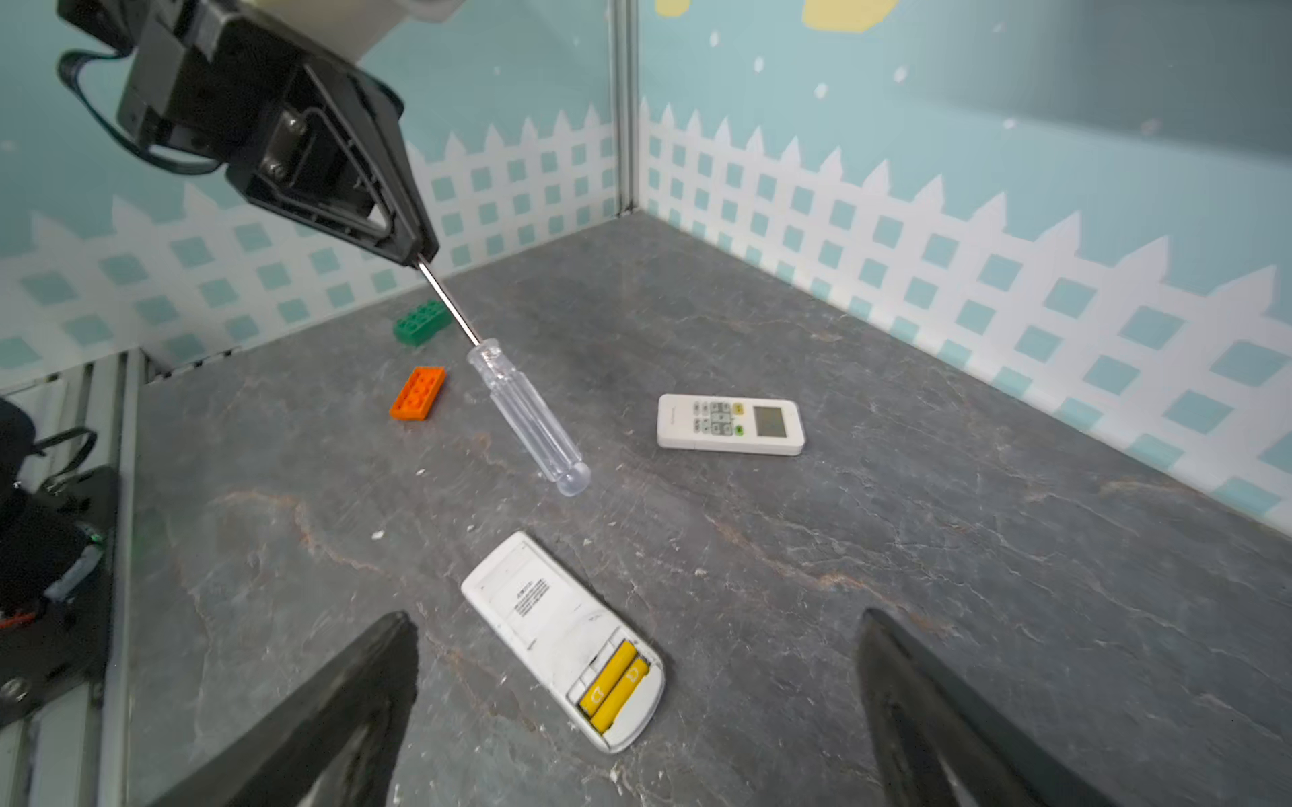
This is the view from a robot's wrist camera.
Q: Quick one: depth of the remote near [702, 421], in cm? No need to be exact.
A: It's 42 centimeters away.
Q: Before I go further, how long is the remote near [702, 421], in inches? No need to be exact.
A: I make the remote near [702, 421] about 5 inches.
